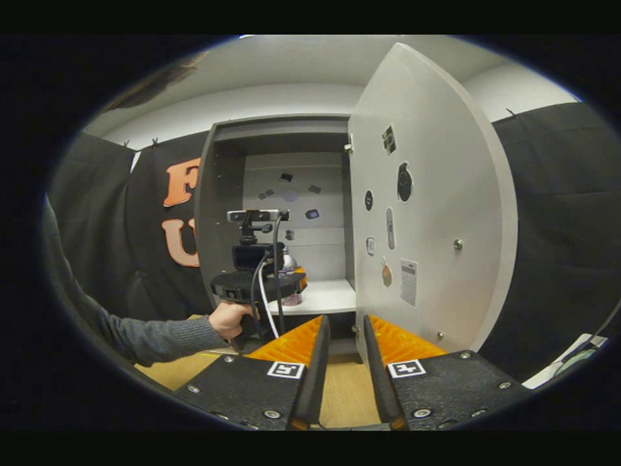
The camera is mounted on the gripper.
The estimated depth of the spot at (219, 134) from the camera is 0.488 metres.
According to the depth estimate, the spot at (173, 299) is 0.814 metres from the camera.
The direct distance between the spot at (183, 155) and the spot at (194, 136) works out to 0.122 metres.
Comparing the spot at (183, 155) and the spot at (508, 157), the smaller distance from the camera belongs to the spot at (508, 157).
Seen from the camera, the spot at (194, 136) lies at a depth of 0.858 metres.
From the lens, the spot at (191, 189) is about 0.879 metres away.
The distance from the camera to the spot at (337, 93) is 1.214 metres.
